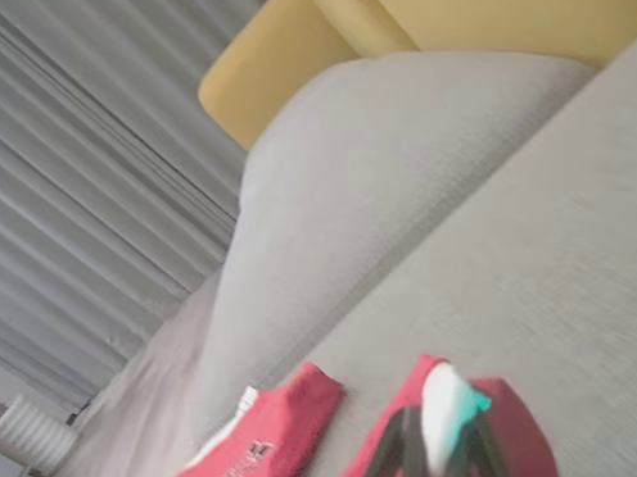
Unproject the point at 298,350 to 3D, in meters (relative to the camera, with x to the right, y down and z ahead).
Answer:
(-0.020, 0.106, 0.606)

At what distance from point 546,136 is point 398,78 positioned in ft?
2.268

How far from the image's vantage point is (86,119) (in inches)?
147.33

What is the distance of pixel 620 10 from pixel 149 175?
346.3cm

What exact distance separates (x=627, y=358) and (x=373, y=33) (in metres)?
1.684

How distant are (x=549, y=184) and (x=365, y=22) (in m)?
1.541

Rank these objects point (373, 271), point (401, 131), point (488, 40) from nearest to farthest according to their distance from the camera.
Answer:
point (373, 271) < point (401, 131) < point (488, 40)

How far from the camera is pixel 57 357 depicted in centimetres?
401.2

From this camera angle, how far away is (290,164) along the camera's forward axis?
1.237 m

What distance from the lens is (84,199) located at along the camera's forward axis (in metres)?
3.829

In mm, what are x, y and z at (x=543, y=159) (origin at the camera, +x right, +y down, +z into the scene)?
(121, -43, 341)

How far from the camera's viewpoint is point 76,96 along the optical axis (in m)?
3.717

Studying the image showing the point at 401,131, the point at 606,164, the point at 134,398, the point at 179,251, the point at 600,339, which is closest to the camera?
the point at 600,339

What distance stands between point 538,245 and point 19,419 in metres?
3.458

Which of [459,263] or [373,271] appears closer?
[459,263]

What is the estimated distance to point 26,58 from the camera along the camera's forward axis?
12.056 feet

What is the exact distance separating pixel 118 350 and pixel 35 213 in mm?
877

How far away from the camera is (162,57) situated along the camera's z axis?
3.685 meters

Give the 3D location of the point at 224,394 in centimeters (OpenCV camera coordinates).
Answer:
(-9.5, 15.6, 64.2)

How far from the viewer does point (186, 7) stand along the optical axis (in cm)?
364.1

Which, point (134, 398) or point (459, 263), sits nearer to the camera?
point (459, 263)

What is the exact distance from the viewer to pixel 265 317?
26.10 inches

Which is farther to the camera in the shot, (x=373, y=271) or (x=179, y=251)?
(x=179, y=251)
